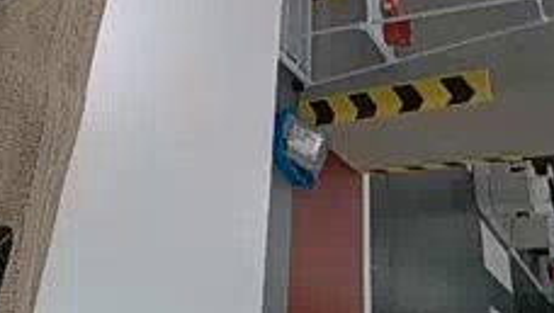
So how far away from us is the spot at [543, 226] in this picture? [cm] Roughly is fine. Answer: The spot at [543, 226] sits about 788 centimeters away.
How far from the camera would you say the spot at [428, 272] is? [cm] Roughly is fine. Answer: Around 414 centimeters.
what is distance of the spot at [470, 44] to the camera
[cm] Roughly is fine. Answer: Depth: 211 centimeters.
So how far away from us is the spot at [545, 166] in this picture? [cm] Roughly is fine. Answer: Roughly 899 centimeters.
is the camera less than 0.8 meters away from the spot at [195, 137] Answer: yes
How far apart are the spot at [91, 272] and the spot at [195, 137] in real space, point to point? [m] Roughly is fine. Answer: Best guess: 0.13 meters.
